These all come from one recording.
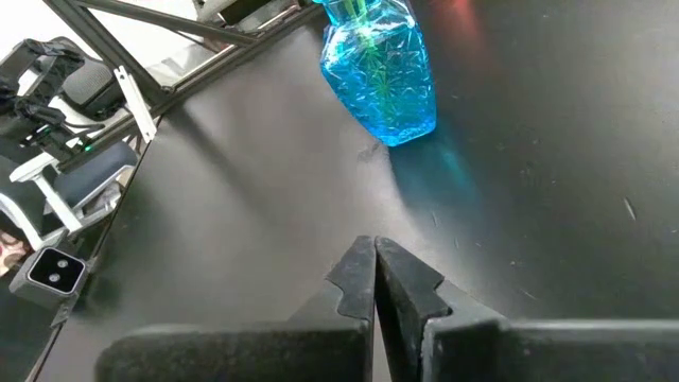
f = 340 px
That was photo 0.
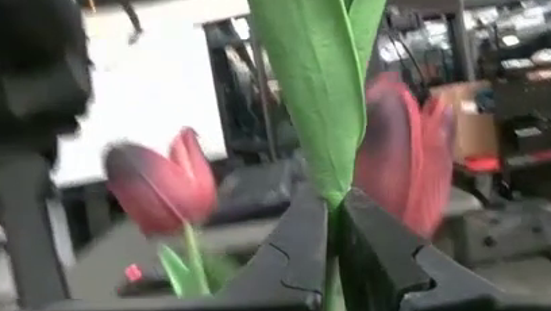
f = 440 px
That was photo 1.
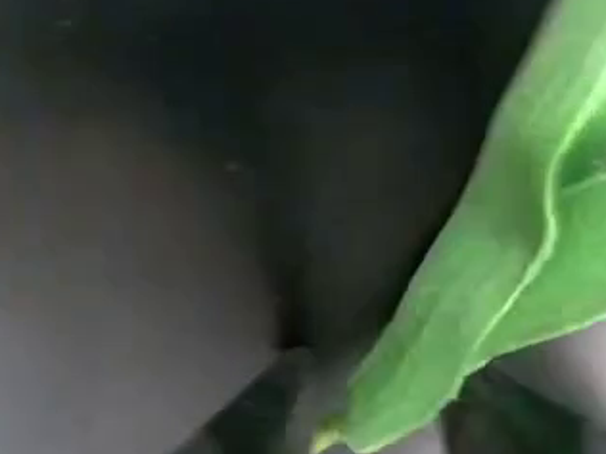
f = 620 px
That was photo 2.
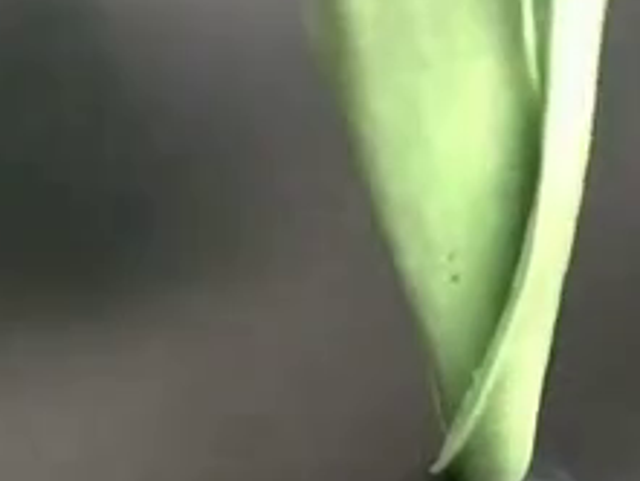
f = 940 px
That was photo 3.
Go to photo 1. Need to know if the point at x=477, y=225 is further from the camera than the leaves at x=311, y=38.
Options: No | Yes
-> Yes
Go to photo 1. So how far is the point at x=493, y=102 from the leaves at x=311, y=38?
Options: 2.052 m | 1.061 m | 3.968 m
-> 2.052 m
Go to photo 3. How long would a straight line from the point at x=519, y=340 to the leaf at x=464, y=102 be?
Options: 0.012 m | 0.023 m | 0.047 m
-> 0.023 m
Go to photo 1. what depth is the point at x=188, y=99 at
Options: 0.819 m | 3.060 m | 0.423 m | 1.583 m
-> 3.060 m
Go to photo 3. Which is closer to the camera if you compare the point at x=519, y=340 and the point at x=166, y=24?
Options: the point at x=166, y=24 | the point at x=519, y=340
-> the point at x=519, y=340
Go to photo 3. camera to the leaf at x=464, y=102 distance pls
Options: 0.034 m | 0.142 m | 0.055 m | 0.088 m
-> 0.088 m
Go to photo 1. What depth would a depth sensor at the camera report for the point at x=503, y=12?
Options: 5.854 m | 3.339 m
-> 3.339 m
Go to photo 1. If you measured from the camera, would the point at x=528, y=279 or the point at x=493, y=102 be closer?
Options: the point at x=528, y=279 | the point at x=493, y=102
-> the point at x=493, y=102
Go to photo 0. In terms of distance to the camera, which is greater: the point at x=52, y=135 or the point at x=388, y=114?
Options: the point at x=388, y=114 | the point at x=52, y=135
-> the point at x=52, y=135
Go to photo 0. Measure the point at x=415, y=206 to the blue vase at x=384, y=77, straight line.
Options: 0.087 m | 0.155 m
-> 0.087 m
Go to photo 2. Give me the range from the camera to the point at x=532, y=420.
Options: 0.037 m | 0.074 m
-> 0.074 m
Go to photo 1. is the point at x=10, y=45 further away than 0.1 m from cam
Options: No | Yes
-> Yes
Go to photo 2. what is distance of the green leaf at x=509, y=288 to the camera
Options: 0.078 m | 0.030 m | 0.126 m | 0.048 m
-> 0.078 m
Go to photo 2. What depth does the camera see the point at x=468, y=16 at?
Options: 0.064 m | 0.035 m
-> 0.064 m
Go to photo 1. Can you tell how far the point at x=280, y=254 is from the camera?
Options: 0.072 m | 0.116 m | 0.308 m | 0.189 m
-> 0.072 m
